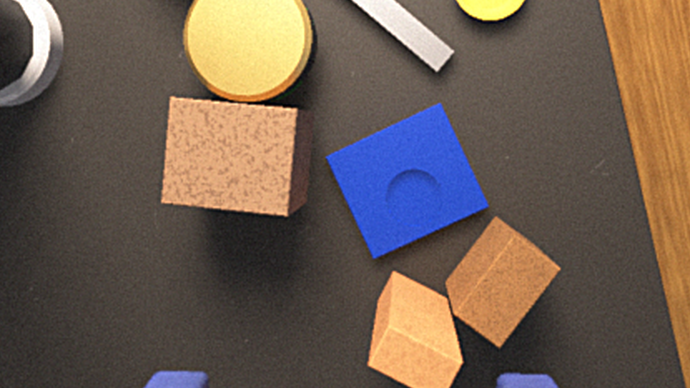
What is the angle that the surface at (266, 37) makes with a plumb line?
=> roughly 90°
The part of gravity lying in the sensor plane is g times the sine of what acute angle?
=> roughly 8°
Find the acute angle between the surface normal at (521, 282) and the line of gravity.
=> roughly 0°
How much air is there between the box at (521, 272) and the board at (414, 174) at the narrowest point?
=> roughly 1cm
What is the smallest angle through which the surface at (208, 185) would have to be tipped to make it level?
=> roughly 0°
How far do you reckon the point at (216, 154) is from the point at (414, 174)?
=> roughly 14cm
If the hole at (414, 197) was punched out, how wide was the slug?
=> roughly 4cm
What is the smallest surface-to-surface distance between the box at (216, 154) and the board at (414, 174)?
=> roughly 1cm
